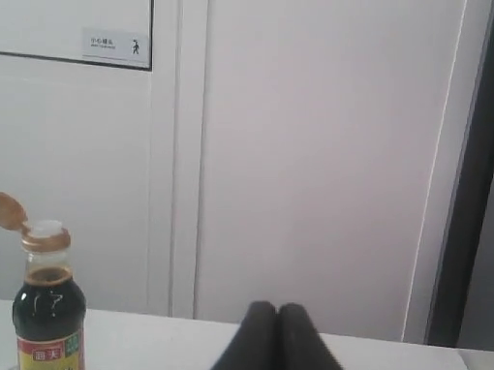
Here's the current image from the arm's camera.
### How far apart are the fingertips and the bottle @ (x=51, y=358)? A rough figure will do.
Roughly 423 mm

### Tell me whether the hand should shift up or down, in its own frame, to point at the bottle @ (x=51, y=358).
Down

